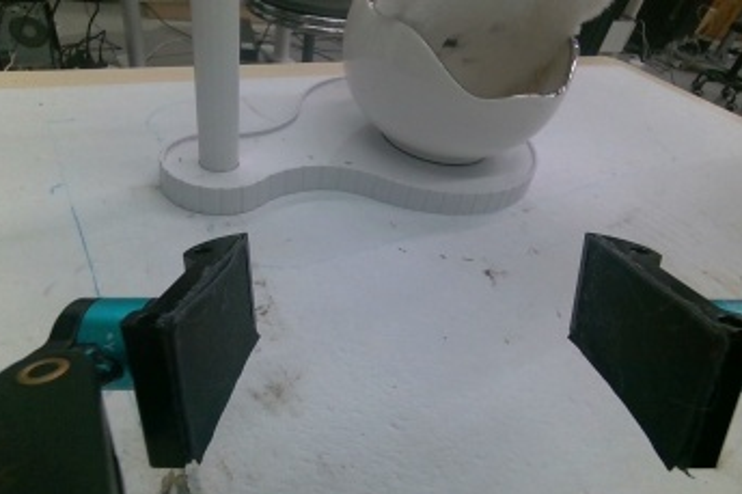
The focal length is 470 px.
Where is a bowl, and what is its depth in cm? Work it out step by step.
Pixel: (451, 126)
Opposite edges: (346, 70), (556, 110)
Span in the image = sqrt((556 - 346)^2 + (110 - 70)^2) = 214 px
Real span: about 12.0 cm
Depth = focal length * real span / span in the image = 470 * 12.0 / 214 = 26.4 cm
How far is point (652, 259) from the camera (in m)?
0.091
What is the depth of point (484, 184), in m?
0.286
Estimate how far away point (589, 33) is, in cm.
132.7
